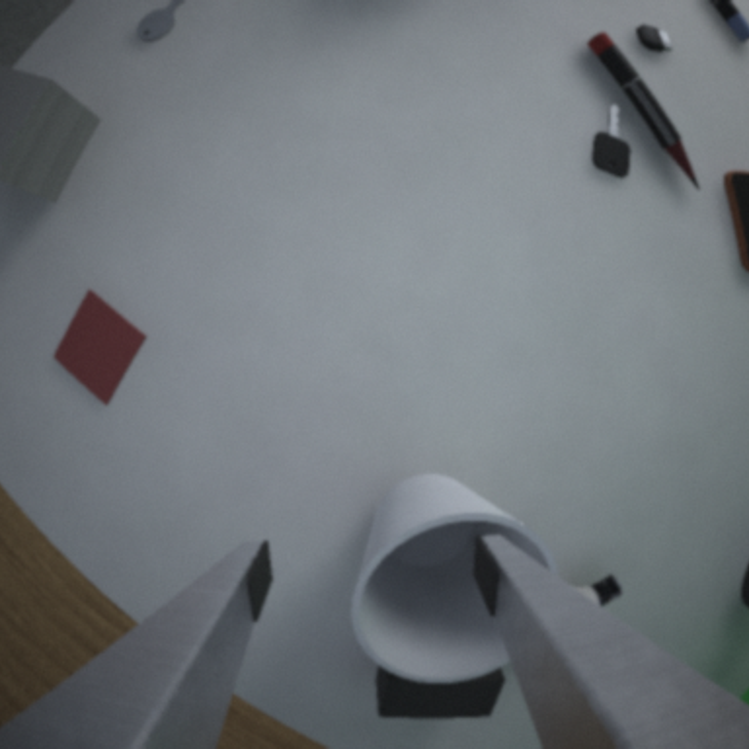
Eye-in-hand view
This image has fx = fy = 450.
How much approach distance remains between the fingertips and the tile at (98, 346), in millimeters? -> 113
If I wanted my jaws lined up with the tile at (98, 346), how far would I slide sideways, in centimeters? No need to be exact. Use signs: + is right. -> -15
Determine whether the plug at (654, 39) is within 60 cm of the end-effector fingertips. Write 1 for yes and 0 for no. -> 1
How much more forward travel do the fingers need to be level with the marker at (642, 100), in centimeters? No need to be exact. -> 11
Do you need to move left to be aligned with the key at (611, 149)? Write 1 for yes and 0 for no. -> 0
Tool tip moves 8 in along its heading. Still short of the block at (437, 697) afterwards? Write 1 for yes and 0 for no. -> 0
